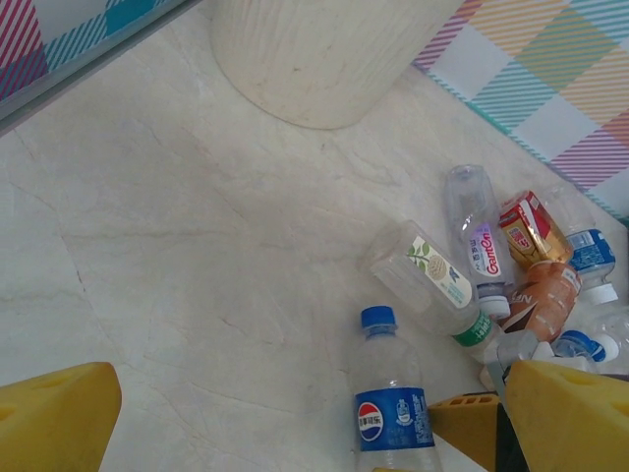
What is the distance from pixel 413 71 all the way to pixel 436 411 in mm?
488

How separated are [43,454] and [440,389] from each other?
1.196 feet

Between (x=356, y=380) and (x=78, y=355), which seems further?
(x=356, y=380)

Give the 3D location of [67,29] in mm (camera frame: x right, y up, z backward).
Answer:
(-247, 212, -389)

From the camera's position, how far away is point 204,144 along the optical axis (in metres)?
0.38

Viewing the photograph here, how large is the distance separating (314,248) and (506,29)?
0.45 metres

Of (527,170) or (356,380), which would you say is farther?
(527,170)

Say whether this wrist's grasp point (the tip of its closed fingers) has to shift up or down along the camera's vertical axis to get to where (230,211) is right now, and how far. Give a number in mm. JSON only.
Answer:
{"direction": "up", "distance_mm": 59}

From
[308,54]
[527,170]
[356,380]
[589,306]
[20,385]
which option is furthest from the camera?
[527,170]

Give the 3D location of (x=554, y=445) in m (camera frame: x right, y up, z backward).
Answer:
(0.049, -0.042, -0.076)

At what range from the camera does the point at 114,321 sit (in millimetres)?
285

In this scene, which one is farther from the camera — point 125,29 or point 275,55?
point 125,29

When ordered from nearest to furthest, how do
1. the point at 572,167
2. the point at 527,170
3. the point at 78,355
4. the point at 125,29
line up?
the point at 78,355 < the point at 125,29 < the point at 527,170 < the point at 572,167

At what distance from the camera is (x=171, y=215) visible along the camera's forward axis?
33.8 centimetres

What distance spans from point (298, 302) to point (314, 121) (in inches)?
8.23

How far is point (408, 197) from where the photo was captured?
1.529ft

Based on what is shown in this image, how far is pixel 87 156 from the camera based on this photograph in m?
0.33

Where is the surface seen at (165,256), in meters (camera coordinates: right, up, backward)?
(-0.119, -0.016, -0.321)

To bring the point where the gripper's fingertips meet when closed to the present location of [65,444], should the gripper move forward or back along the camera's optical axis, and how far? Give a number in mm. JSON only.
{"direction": "back", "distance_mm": 19}

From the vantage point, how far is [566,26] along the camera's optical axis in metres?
0.52

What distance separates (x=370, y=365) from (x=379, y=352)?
13mm

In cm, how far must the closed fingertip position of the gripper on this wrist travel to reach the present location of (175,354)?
23.1

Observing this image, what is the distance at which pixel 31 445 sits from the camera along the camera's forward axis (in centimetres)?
6.6

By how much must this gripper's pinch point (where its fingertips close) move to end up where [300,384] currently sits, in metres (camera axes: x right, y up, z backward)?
(-0.008, -0.087, -0.226)

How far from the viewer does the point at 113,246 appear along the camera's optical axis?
308 mm

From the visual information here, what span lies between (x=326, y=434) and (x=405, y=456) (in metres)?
0.07

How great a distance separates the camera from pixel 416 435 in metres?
0.28
